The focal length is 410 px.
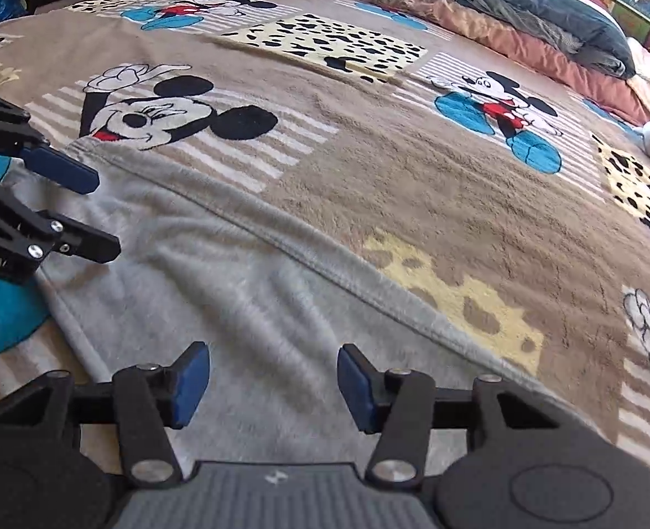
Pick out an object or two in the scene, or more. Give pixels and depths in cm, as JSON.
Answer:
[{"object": "garment", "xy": [222, 280], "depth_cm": 22.3}]

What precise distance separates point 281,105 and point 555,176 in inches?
12.95

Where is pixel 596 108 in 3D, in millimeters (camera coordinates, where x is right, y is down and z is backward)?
(645, -348, -756)

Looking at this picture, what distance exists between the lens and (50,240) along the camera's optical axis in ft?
0.528

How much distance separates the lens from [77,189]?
0.741ft

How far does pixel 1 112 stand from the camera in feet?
0.573

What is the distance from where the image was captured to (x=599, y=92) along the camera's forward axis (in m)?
0.810

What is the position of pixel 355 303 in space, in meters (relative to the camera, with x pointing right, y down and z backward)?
(0.018, 0.022, -0.231)

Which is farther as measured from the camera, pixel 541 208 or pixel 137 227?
pixel 541 208

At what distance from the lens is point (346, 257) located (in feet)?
0.835

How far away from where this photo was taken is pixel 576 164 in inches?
18.78

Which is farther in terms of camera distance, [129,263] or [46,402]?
[129,263]

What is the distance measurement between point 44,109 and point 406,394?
432mm

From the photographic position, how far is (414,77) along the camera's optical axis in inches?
21.10

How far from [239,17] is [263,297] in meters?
0.660

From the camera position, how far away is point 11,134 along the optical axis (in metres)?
0.173

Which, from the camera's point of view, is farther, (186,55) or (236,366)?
(186,55)

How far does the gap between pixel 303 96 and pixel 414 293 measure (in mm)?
265
